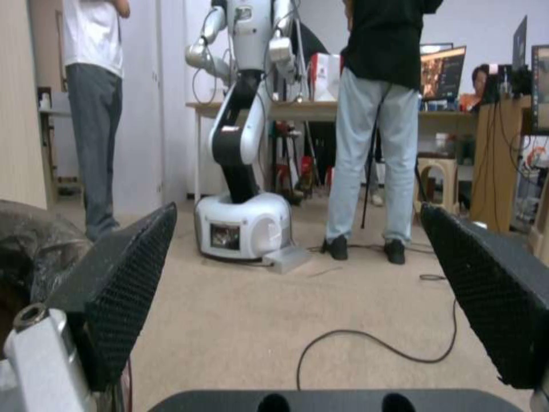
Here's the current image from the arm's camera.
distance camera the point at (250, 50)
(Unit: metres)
1.404m
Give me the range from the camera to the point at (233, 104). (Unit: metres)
1.400m
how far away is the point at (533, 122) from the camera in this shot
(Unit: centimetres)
128.0cm
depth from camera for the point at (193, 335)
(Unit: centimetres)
81.9cm
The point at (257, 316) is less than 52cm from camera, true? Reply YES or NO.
NO
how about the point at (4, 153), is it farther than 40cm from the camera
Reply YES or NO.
YES
